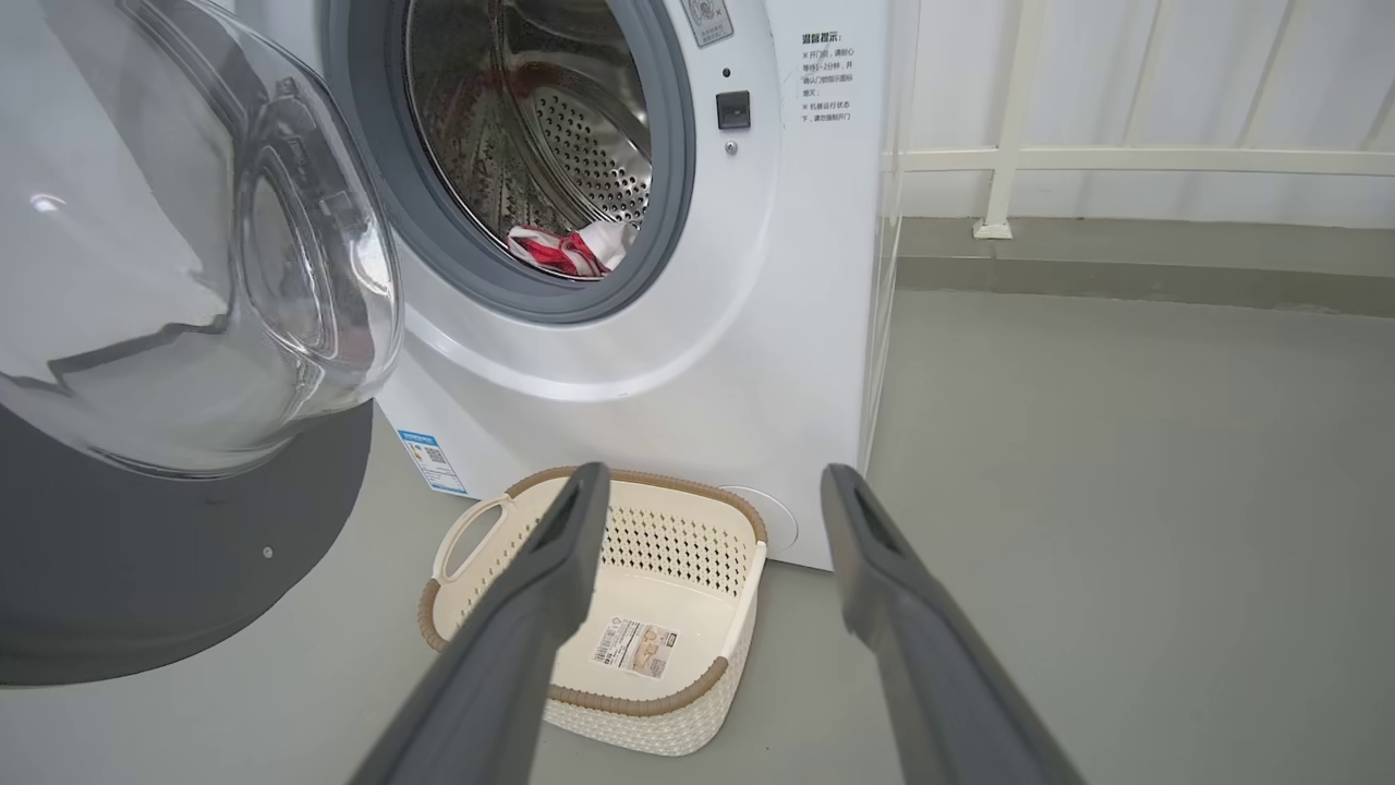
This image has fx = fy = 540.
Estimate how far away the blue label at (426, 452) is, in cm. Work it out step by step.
True size ~ 10.7 cm
Opposite edges: (412, 430), (451, 493)
Size in pixels = sqrt((451 - 412)**2 + (493 - 430)**2) = 74 px
Depth = focal length * true size / size in pixels = 540 * 10.7 / 74 = 78.1 cm
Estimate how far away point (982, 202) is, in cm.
114.2
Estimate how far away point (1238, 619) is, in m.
0.488
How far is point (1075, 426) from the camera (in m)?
0.737
